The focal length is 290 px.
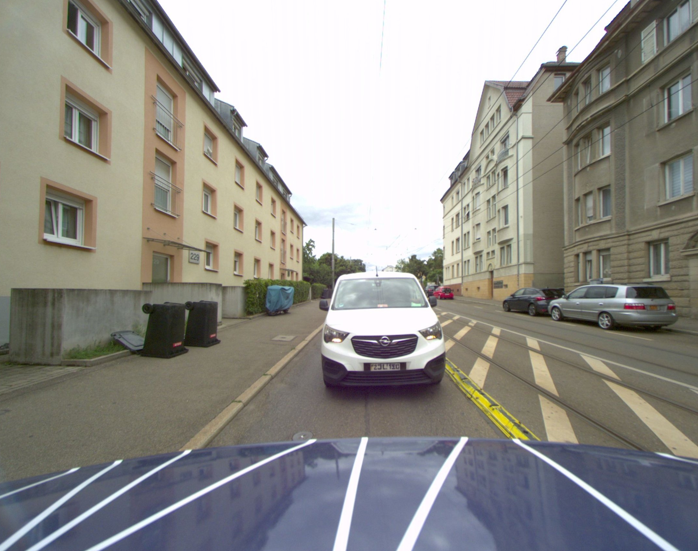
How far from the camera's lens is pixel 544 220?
859 inches

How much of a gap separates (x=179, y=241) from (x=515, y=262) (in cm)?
2289

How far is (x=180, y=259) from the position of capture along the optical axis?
12.1 m

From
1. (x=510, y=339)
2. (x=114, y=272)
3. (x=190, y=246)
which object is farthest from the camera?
(x=190, y=246)

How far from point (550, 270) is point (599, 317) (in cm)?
1351

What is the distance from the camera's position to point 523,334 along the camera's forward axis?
922 cm

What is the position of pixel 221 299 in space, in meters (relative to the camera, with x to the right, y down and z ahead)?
(-4.88, 0.96, 11.72)

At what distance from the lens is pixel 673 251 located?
1123 centimetres

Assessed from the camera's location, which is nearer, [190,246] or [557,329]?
[557,329]

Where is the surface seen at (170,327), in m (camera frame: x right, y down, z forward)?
(-3.36, 0.99, 5.77)

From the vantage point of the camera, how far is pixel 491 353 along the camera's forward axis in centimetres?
673

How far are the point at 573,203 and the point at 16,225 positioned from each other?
23042 mm

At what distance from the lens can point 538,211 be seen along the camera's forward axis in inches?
861

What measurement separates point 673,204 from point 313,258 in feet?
121

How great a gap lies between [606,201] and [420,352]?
17.6m

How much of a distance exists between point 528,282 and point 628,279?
27.7 feet

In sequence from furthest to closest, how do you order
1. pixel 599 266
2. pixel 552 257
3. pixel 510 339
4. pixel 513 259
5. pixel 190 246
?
pixel 513 259, pixel 552 257, pixel 599 266, pixel 190 246, pixel 510 339

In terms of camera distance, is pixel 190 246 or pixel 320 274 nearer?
pixel 190 246

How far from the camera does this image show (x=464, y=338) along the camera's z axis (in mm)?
8673

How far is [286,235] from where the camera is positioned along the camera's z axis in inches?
1084

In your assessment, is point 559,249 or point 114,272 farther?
point 559,249

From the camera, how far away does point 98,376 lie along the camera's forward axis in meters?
5.02

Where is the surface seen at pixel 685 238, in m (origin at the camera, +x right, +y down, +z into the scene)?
(13.13, -1.44, 10.80)
